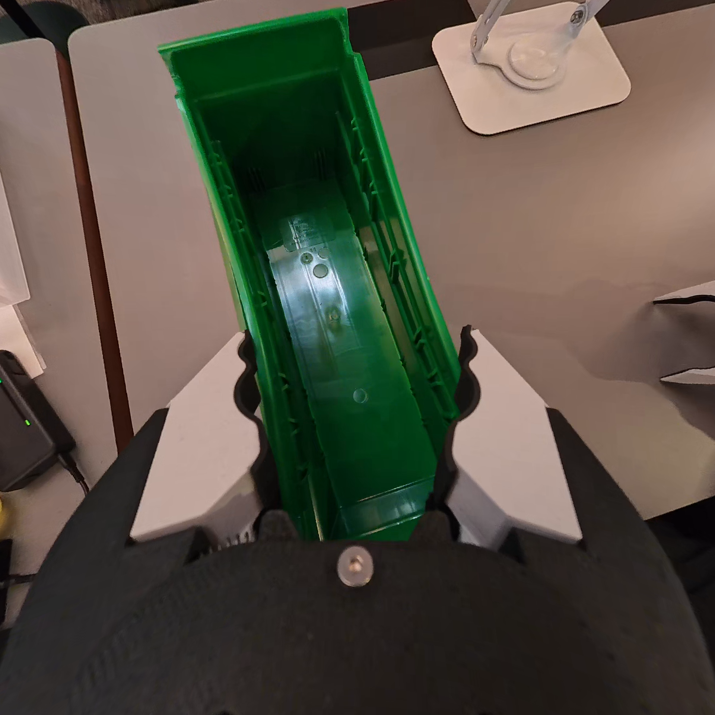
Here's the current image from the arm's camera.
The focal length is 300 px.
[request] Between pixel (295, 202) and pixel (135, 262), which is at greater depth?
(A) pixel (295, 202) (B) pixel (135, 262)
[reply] (B) pixel (135, 262)
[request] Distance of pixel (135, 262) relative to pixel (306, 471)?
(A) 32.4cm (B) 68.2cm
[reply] (A) 32.4cm
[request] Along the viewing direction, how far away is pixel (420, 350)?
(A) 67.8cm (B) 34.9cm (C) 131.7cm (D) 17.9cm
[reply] (D) 17.9cm
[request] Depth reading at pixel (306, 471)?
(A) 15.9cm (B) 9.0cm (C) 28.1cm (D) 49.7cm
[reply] (A) 15.9cm
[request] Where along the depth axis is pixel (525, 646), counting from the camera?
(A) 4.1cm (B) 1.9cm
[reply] (A) 4.1cm
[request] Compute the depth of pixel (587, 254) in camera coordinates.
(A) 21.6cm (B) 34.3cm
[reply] (B) 34.3cm
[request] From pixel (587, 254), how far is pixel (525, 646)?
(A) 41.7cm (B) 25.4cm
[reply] (A) 41.7cm
